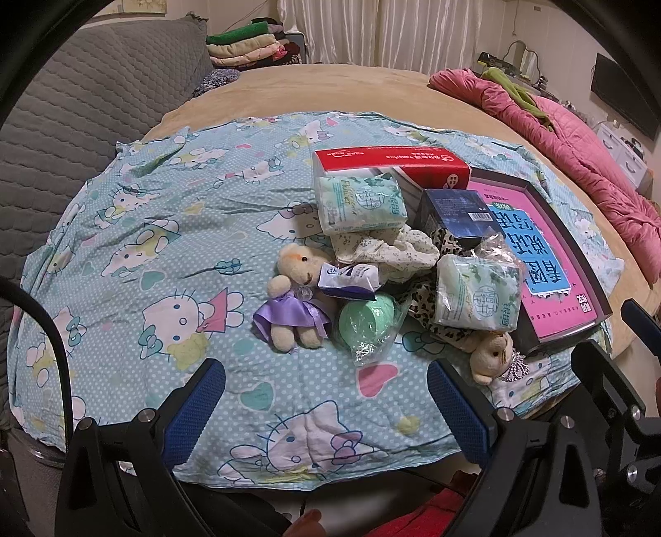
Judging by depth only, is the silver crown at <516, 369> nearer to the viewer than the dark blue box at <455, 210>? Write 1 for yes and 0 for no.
1
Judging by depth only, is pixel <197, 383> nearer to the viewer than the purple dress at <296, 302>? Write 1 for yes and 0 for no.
1
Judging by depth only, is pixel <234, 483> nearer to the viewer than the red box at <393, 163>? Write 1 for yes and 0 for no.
1
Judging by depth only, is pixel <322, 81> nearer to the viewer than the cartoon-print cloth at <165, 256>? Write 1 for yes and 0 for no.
0
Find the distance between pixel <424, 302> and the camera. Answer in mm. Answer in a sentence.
Relative to the camera, pixel <424, 302> sits at a depth of 206 millimetres.
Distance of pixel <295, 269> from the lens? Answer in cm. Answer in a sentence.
Along the camera's viewing axis, pixel <295, 269> is 21 centimetres out.
